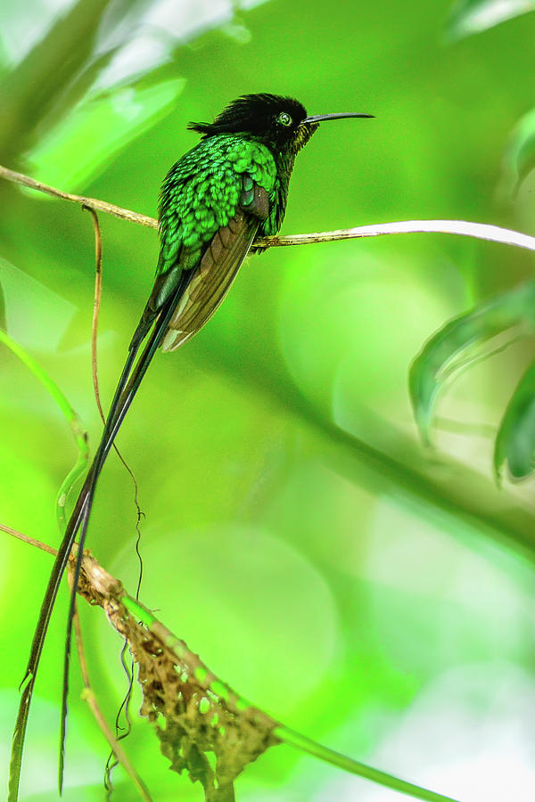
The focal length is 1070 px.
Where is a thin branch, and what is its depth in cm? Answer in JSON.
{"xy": [96, 304], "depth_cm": 30.9}
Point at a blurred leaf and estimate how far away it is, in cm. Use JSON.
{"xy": [100, 132], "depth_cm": 36.7}
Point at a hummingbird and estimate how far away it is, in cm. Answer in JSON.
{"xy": [185, 291], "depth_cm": 30.1}
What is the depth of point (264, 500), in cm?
37.6
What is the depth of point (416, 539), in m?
0.40
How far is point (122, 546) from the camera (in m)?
0.34
